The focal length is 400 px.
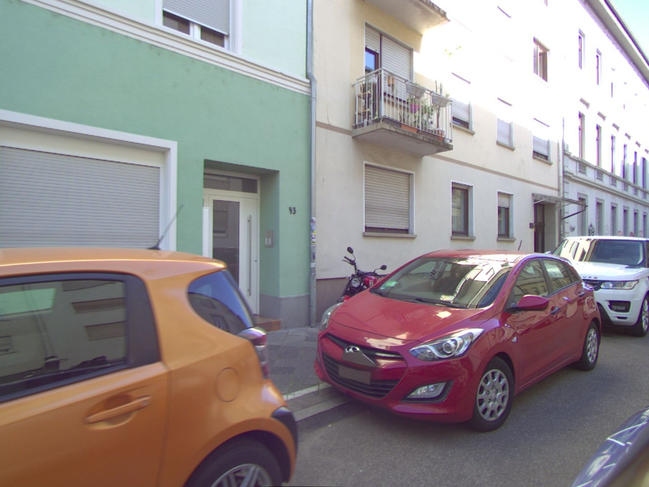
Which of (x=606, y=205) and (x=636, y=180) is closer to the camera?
(x=606, y=205)

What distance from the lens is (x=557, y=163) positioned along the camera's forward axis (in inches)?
647

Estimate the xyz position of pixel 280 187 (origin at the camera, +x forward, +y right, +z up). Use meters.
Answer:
(6.95, -0.78, 0.94)

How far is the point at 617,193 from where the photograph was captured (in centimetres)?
2267

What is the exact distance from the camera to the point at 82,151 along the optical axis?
4951 mm

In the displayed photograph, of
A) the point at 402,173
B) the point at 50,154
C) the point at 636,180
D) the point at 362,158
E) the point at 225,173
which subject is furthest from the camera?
the point at 636,180

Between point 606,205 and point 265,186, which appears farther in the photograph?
point 606,205

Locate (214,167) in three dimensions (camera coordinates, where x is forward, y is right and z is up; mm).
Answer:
(6643, -1852, 1237)

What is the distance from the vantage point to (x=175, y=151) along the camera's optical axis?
5.60m

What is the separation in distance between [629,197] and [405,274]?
2591 cm

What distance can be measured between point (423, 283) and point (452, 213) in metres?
8.71

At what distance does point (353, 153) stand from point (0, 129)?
19.1 feet

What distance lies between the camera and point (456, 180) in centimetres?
1122

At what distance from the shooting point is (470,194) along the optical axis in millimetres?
11891

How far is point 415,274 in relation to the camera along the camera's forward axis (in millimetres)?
4748

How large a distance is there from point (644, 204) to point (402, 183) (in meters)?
25.6

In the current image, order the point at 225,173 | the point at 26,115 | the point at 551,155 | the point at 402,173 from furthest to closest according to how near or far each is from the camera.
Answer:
the point at 551,155
the point at 402,173
the point at 225,173
the point at 26,115

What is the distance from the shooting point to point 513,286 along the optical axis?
4.00m

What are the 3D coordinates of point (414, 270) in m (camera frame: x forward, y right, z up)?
(4.81, 1.05, -0.30)

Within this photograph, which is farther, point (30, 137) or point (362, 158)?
point (362, 158)

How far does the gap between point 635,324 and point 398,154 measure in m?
5.28

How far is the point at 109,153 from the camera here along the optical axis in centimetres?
518

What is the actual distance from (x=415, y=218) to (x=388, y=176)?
4.15ft
